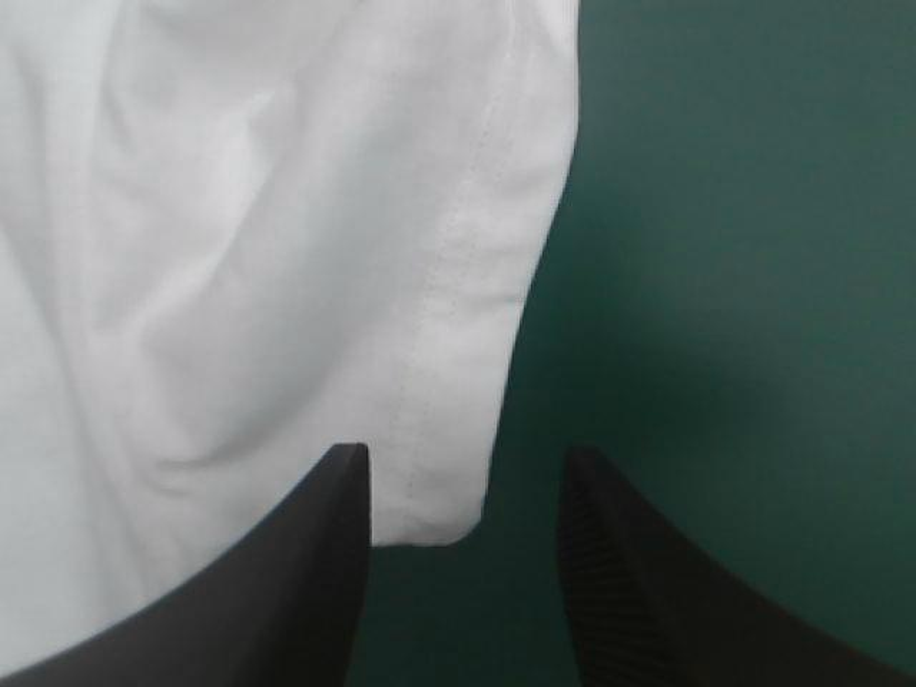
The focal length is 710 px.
In the pointing direction, the distance still to close between the jaws and the stitched sleeve hem @ <458, 256> is 5 cm.
Pointing the TCP at the stitched sleeve hem @ <458, 256> means moving it in the image up.
